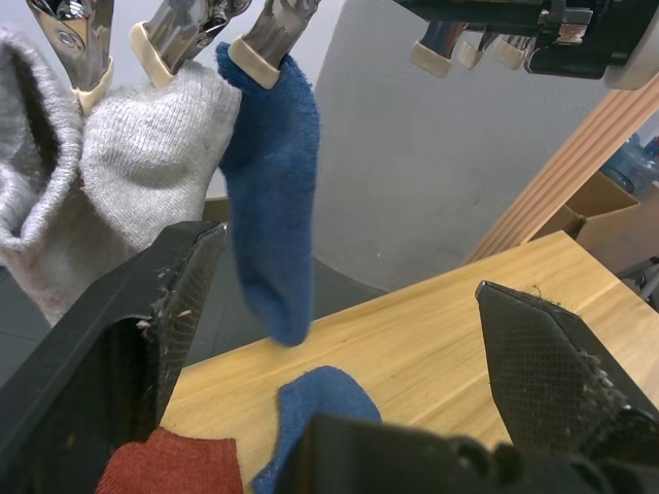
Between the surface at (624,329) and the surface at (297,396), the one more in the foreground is the surface at (297,396).
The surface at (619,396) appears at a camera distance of 6cm.
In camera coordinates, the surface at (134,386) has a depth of 6cm.
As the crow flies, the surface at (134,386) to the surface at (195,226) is 3cm.
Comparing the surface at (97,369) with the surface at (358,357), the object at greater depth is the surface at (358,357).
